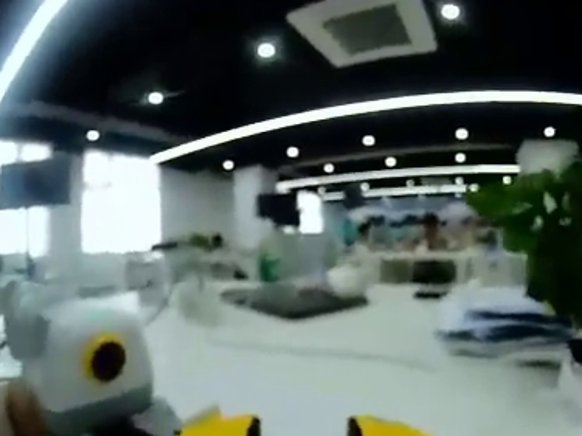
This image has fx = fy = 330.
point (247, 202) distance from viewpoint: 5.85 m
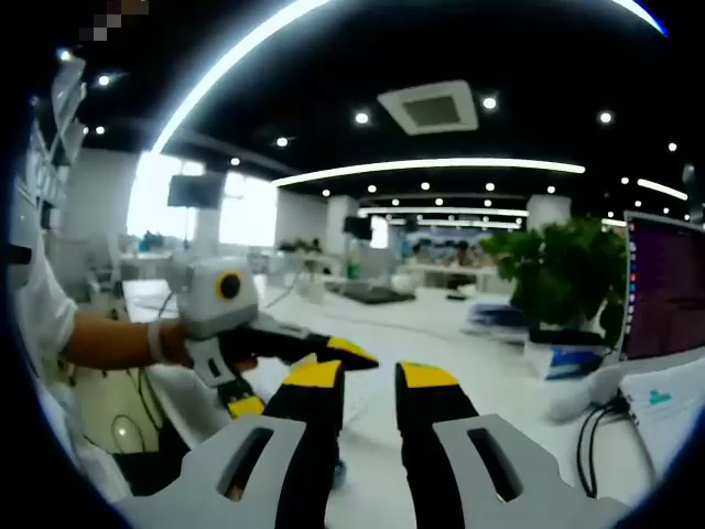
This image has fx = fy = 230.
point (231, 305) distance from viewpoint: 0.17 m
